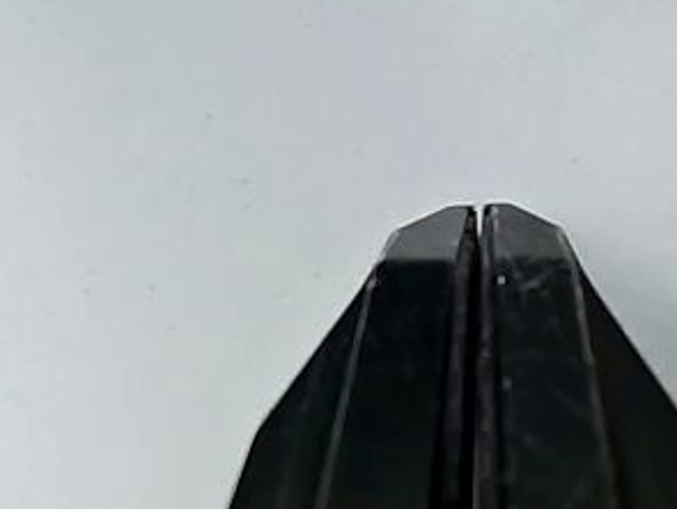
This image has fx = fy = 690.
### What distance is the point at (299, 177) from the camera at? I need it in cm. Just the number.
11.3

### What is the distance between the camera and the point at (148, 390)? I need it in cm. Just the number.
10.6

### What's the camera's distance to the point at (336, 223)? I need it in cm. Just the number.
10.8

### What is the depth value of the point at (315, 177)? I need it in cm. Just the number.
11.2

